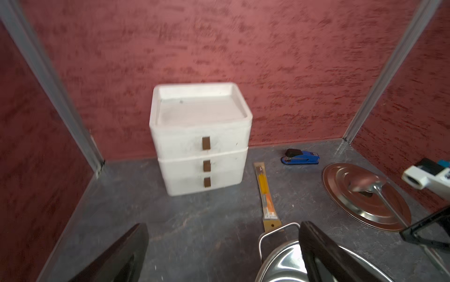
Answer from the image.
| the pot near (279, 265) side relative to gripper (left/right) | right |
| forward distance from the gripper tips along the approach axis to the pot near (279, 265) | 10.0cm |
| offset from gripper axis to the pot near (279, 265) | right 10.4cm; down 23.7cm |
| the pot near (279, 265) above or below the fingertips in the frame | below |
